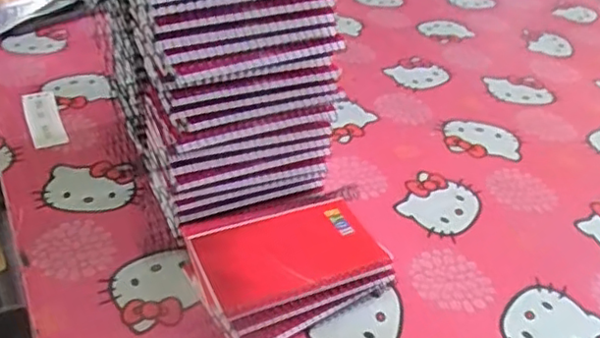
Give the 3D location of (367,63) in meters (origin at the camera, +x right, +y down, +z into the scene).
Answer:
(0.086, -0.134, 0.788)

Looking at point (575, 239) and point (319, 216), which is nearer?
point (319, 216)

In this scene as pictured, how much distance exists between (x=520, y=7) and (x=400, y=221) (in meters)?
0.596

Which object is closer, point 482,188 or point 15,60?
point 482,188

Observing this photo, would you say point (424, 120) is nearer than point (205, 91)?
No

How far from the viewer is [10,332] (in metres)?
1.069

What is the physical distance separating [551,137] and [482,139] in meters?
0.081

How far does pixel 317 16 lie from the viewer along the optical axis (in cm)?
44.0

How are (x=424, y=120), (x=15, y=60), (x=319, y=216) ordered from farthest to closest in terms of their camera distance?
(x=15, y=60)
(x=424, y=120)
(x=319, y=216)

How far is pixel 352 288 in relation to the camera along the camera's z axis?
0.444 m

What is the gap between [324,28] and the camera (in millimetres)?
451

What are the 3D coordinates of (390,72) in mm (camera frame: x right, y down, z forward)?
(111, -119, 766)

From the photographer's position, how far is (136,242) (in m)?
0.489

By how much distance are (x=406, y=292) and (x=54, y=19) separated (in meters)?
0.599

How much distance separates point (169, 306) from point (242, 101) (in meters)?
0.159

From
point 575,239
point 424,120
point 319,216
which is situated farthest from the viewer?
point 424,120

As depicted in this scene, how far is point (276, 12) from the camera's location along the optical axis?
42.5 centimetres

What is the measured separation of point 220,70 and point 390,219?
0.211 meters

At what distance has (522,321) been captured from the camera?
0.459 metres

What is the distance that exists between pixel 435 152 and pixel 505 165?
2.77 inches

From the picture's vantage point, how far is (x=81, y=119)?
25.01 inches

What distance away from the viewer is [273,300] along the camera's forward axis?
41.8 centimetres

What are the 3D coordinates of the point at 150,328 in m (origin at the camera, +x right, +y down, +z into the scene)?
(-0.105, 0.113, 0.433)
